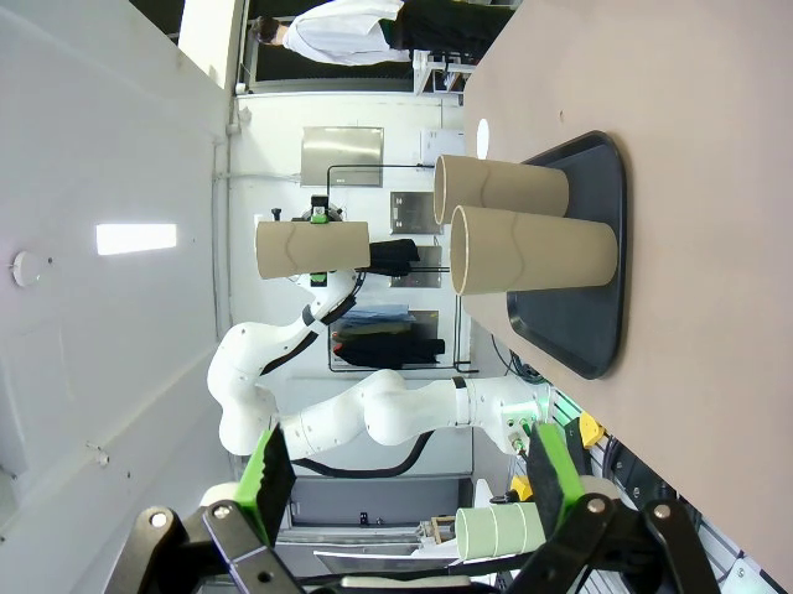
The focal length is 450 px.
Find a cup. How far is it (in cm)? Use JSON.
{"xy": [466, 182], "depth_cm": 48.8}
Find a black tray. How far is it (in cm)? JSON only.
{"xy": [574, 324], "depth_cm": 50.8}
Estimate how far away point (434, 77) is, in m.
3.312
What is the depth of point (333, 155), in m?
4.120
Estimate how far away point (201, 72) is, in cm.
326.9
